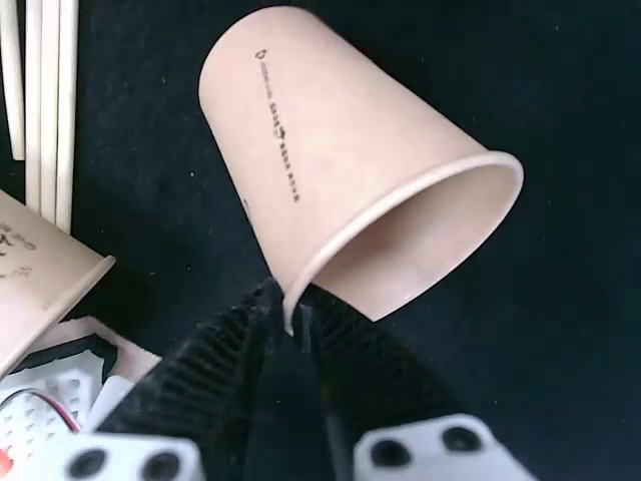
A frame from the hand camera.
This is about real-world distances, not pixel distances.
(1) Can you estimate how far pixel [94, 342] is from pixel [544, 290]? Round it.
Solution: around 9 in
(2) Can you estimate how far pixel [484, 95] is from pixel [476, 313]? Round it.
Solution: around 4 in
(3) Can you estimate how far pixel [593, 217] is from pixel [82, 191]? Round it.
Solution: around 9 in
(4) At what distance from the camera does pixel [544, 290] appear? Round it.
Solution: around 9 in
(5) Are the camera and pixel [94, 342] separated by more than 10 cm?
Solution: yes
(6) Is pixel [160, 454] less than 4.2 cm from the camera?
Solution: no
